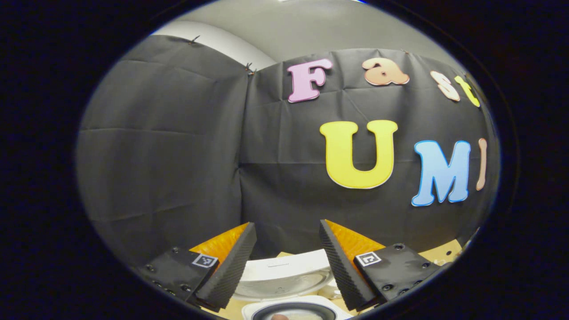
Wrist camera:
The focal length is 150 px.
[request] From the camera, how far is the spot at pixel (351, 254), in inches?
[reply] 2.8 in
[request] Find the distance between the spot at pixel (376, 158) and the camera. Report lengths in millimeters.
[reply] 520 mm
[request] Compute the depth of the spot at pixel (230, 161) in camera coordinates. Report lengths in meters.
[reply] 0.773 m
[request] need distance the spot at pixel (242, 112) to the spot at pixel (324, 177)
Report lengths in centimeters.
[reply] 67.6 cm
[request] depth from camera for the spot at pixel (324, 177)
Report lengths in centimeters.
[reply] 60.9 cm
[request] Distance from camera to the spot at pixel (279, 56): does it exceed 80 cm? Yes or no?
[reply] yes
